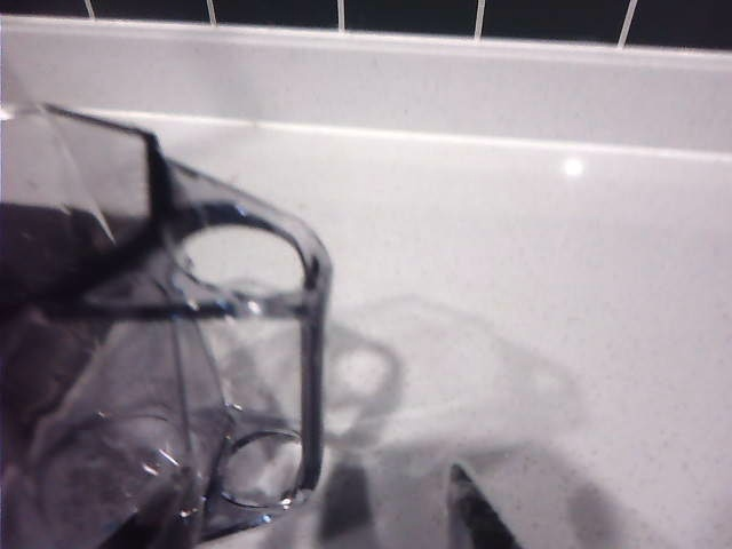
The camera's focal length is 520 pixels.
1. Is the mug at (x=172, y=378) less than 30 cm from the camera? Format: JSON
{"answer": true}
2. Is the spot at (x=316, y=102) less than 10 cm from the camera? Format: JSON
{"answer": false}
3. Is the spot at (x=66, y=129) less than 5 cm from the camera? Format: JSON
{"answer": false}
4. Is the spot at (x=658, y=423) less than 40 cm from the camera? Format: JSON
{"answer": true}
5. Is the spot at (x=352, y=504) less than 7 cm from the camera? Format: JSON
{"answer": false}
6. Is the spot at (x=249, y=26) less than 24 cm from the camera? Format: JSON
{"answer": false}
